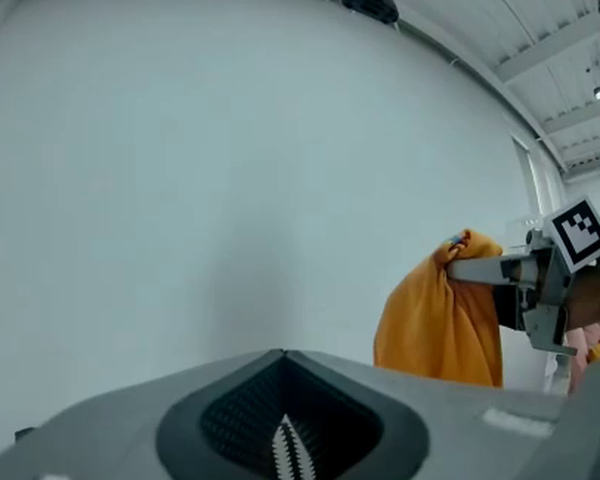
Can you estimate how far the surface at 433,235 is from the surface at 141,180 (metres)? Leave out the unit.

1.093

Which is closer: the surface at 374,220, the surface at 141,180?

surface at 141,180

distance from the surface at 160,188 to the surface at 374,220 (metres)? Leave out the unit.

0.696

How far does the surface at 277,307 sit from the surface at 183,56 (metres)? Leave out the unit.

0.904

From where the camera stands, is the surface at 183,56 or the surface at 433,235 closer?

surface at 183,56

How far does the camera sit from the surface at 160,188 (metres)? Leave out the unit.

0.528

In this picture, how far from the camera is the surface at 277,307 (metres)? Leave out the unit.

0.616

